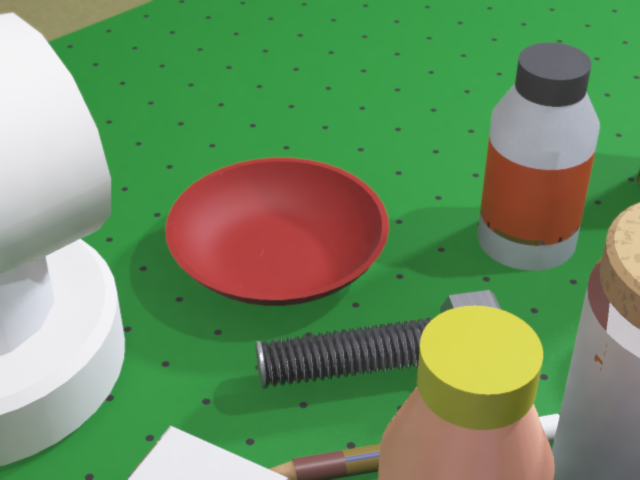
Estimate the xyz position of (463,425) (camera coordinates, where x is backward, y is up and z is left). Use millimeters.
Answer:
(-262, -45, -35)

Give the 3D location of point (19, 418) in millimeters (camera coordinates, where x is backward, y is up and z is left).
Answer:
(-394, -65, 110)

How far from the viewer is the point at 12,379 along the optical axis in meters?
0.40

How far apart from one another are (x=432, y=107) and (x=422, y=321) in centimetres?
19.3

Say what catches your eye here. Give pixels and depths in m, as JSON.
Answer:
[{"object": "bottle", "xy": [539, 160], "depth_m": 0.454}]

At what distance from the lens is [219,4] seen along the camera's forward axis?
68.7cm

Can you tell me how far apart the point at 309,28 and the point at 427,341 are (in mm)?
427

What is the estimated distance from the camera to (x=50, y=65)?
37.0 centimetres

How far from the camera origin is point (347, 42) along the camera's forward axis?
25.60 inches

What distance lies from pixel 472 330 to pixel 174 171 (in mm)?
309

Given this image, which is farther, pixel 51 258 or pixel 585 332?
pixel 51 258

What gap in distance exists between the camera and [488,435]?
265mm

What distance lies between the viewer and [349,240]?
0.50m

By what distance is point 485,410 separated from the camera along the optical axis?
0.26 m

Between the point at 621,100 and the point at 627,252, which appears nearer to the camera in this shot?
the point at 627,252

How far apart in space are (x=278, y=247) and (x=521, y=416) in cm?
24.9

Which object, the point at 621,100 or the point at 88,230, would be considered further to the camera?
the point at 621,100

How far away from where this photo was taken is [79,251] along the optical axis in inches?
17.76
